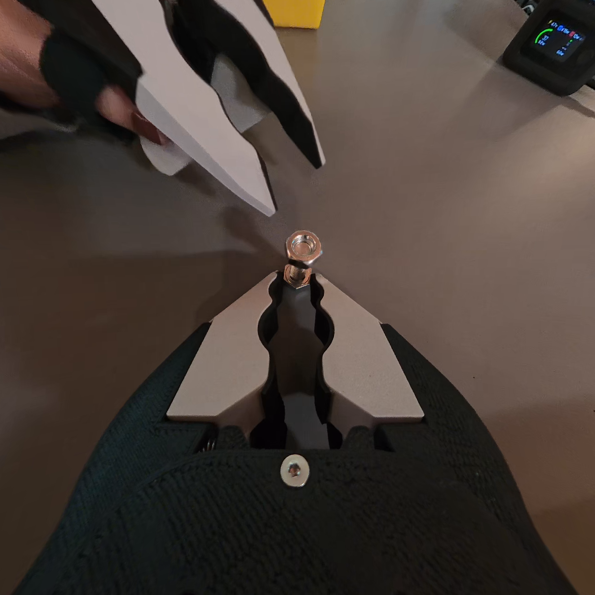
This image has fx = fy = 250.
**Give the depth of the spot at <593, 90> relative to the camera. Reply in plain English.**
24.4 cm from the camera.

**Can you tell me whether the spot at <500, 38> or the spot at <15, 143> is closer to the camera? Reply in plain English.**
The spot at <15, 143>, it seems.

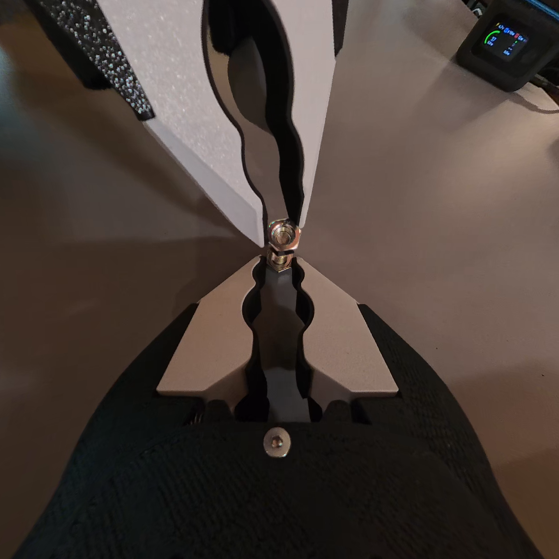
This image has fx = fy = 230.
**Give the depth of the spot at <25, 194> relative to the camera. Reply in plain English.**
14.9 cm from the camera.

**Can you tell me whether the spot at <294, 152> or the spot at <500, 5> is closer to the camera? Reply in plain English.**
The spot at <294, 152>, it seems.

